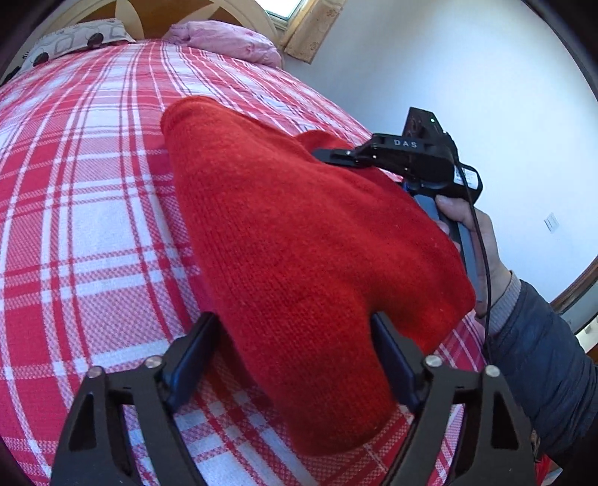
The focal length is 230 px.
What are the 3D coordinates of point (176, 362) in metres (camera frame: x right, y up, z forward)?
(-0.042, -0.039, 0.068)

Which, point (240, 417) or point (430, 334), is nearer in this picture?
point (240, 417)

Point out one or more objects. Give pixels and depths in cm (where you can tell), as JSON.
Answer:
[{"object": "patterned pillow", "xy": [74, 38]}, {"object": "red knitted garment", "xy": [299, 239], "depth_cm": 9.9}, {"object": "pink pillow", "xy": [232, 41]}]

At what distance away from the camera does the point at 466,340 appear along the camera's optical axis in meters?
0.187

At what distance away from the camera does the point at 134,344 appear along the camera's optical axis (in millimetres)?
81

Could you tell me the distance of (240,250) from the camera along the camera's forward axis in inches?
3.59

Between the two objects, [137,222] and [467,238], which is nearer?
[137,222]

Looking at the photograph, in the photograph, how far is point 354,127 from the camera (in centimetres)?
59.8

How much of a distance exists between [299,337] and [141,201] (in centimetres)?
13.1

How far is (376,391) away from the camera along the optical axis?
7.5 centimetres

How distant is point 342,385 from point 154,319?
9.0 cm

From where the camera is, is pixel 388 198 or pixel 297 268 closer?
pixel 297 268

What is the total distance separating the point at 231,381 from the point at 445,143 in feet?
0.878

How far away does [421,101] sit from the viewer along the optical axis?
1139mm

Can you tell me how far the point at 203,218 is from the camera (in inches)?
3.87

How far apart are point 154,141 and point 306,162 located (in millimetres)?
145

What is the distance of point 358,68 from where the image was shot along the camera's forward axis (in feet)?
4.591

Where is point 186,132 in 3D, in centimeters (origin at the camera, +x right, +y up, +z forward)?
(-7.1, 8.1, 12.5)
